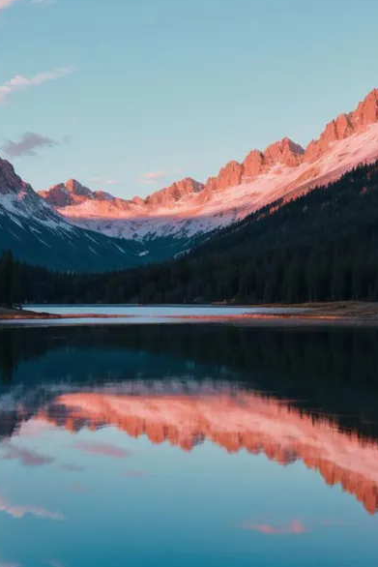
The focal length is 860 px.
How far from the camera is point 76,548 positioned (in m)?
22.3

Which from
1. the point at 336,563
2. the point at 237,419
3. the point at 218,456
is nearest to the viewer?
the point at 336,563

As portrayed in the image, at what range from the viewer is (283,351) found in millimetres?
78229

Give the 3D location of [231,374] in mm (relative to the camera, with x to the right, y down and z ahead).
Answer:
(2923, 6203, 59214)

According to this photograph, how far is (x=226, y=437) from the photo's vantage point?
36.6 m

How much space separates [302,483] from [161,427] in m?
12.0

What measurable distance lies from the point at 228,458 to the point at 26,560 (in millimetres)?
12889

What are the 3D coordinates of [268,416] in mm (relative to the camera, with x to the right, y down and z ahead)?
(3760, 6252, 41160)

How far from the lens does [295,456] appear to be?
32162 mm

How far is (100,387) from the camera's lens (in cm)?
5352

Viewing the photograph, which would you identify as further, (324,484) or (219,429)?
(219,429)

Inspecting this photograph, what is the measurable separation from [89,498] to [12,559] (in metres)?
6.12

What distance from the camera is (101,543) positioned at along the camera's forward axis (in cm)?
2273

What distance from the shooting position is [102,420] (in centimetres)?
4216

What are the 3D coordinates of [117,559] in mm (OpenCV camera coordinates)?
(-1693, 6582, 21364)

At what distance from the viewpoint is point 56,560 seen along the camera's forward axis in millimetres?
21255

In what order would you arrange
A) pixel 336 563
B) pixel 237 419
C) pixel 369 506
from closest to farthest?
pixel 336 563 → pixel 369 506 → pixel 237 419

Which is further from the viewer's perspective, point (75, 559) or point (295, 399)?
point (295, 399)

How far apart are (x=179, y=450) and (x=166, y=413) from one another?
8457 mm

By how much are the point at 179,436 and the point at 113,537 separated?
14.3m

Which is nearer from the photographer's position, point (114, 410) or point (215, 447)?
point (215, 447)

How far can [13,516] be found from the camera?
25068mm

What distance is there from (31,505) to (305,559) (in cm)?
899
